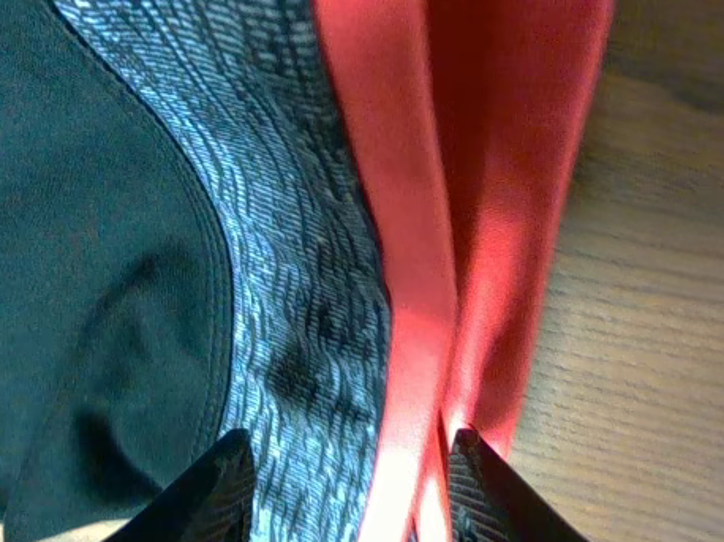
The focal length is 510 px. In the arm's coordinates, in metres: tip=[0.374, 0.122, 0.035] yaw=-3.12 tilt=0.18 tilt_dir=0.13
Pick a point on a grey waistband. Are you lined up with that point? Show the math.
Grey waistband: pixel (310, 271)
Where the gripper would land: (378, 359)
Error right in the picture ~ -0.019 m
Error up in the picture ~ 0.019 m
Picture right, in the arm's axes = (cos(yaw), sin(yaw)) = (cos(-3.12), sin(-3.12)) = (-1.000, -0.022)
Picture up, in the arm's axes = (-sin(yaw), cos(yaw)) = (0.022, -1.000)
Move = error right * picture right + error up * picture up = -0.019 * (-1.000, -0.022) + 0.019 * (0.022, -1.000) = (0.019, -0.019) m
New position = tip + move = (0.374, 0.122) + (0.019, -0.019) = (0.393, 0.103) m
Distance to move = sqrt(0.019**2 + (-0.019)**2) = 0.027 m
Lined up (within 0.02 m)? 0.027 >= 0.02, so no
